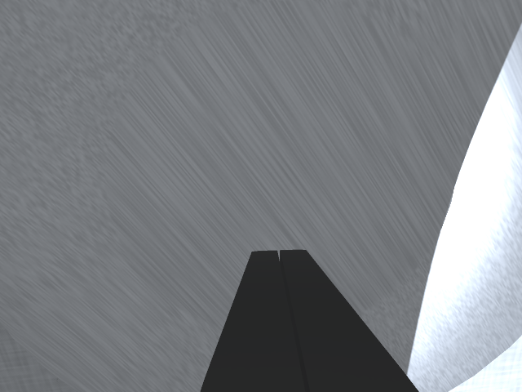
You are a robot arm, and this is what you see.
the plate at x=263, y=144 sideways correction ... 2 millimetres left
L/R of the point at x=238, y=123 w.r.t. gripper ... Left
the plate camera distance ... 147 millimetres
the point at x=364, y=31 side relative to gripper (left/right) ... Right
